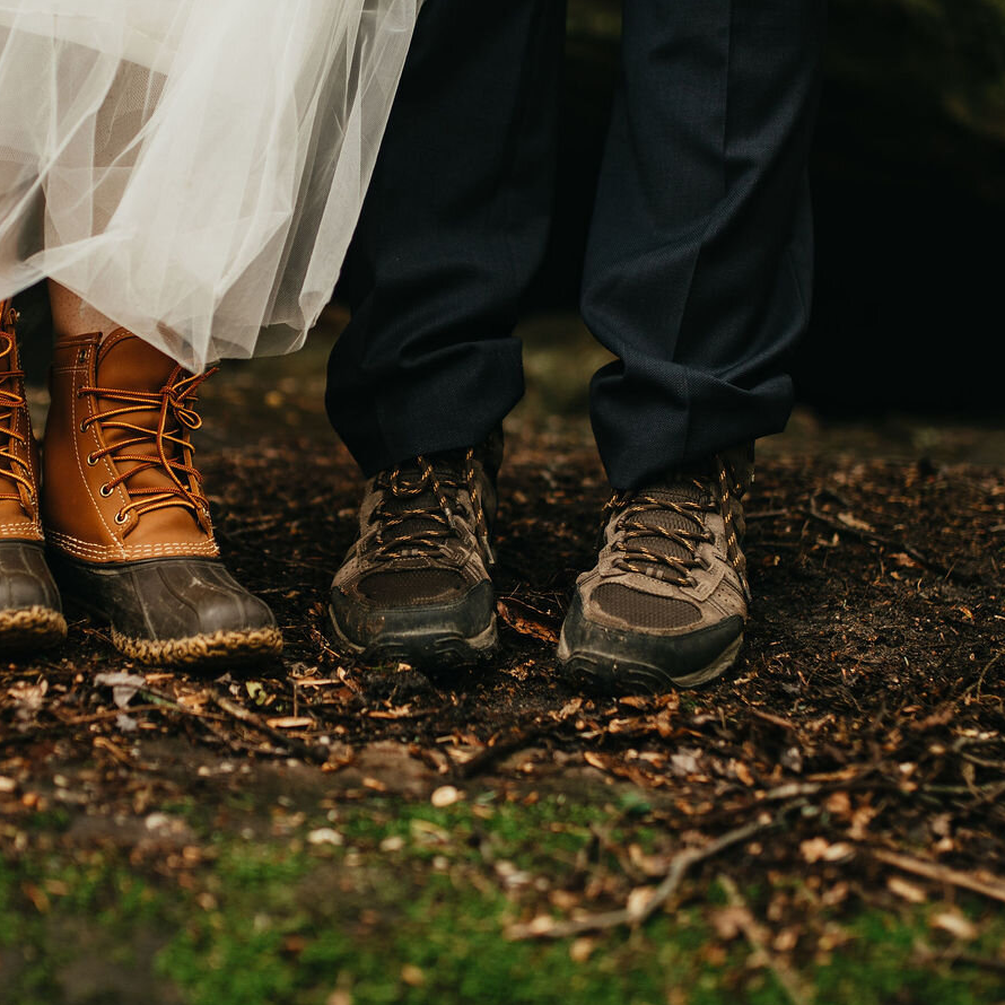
[request] What is the depth value of the fallen twig at (644, 901), in cm? Reply in plain English.
[reply] Its depth is about 79.9 cm.
[request] Tell me how far into the scene the gray hiking shoe at (664, 585) sits, measured from the camera. Answer in cm. Reply in plain English.
[reply] 104.8 cm from the camera.
[request] Nearer to camera: pixel (897, 945), or pixel (461, 190)? Reply in plain English.
[reply] Should be pixel (897, 945).
[request] camera to pixel (829, 908) distance pls
Answer in cm. Reply in plain English.
[reply] About 80.2 cm from the camera.
[request] Estimate, in the real 3D scene, the distance from the gray hiking shoe at (664, 585) to the fallen twig at (644, 901). Answer in cm. Reply in plain English.
[reply] Just about 28.7 cm.
[request] What's the z-distance of pixel (85, 987) from the camera, in cm? Reply in plain English.
[reply] It's 75.9 cm away.
